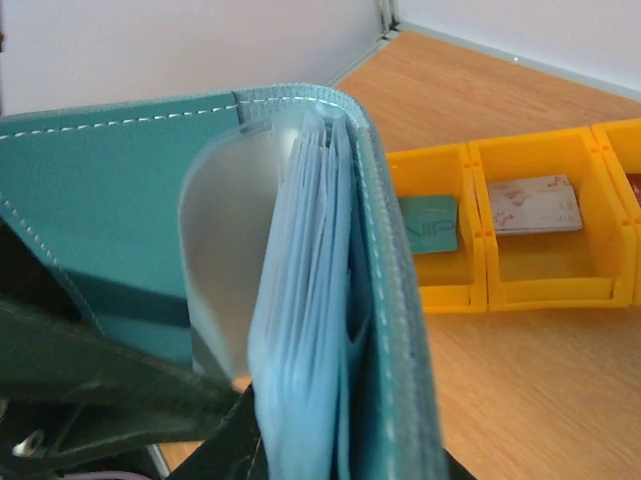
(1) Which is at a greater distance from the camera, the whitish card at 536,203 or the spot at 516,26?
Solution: The spot at 516,26
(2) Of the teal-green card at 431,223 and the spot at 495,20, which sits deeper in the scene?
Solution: The spot at 495,20
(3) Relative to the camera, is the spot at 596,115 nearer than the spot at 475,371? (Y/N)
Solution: N
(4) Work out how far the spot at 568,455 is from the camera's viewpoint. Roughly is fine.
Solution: 13 inches
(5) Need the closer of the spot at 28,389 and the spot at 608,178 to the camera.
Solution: The spot at 28,389
